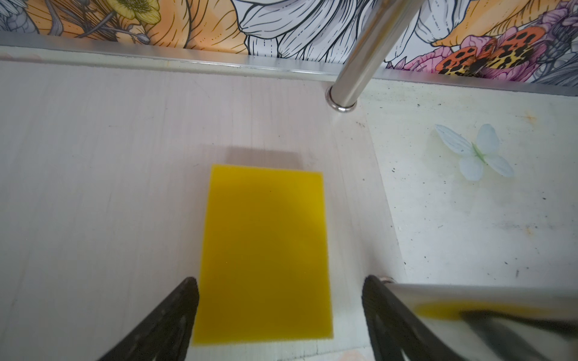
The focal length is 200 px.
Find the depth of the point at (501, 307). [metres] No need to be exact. 0.07 m.
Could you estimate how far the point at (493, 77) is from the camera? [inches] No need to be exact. 15 in from the camera.
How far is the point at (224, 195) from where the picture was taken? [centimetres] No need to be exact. About 12 cm from the camera.
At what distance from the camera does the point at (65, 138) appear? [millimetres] Somewhere near 142 mm.
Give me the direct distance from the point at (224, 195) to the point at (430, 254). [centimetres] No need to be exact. They're about 23 cm apart.
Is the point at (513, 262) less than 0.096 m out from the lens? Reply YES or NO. NO
